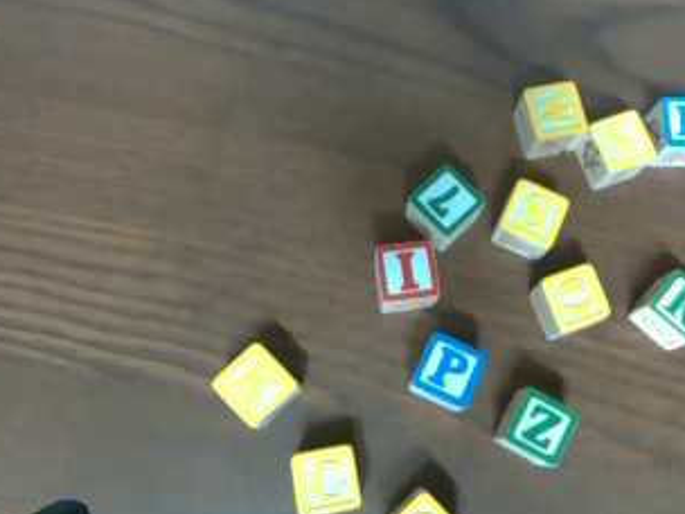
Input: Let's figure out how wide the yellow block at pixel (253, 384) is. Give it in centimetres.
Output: 3.2 cm.
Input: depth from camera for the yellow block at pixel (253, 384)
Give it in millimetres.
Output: 352 mm.
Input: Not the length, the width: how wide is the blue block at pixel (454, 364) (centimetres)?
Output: 3.1 cm.
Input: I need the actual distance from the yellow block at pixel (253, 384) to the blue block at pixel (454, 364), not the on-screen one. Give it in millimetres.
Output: 98 mm.
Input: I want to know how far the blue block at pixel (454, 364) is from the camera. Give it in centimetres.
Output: 36.6 cm.
